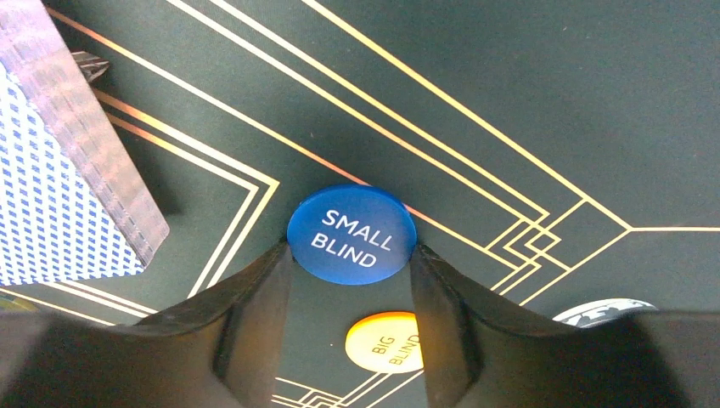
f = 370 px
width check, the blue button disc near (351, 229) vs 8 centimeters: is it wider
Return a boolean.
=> false
